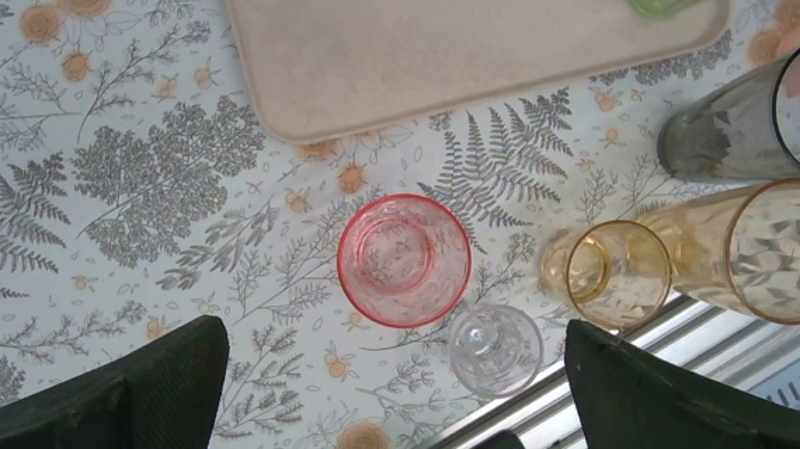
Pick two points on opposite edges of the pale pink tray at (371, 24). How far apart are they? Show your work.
True size ≈ 38.1 cm
Edges: (236, 32), (720, 32)
Size in the image = 720 − 236 = 484 px
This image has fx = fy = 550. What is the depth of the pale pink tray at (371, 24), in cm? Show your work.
Depth = focal length × true size / size in the image = 550 × 38.1 / 484 = 43.3 cm
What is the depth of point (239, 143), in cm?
41.9
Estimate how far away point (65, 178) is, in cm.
41.1
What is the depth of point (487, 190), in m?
0.434
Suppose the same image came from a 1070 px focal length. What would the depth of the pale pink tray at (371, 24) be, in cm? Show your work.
Depth = focal length × true size / size in the image = 1070 × 38.1 / 484 = 84.2 cm
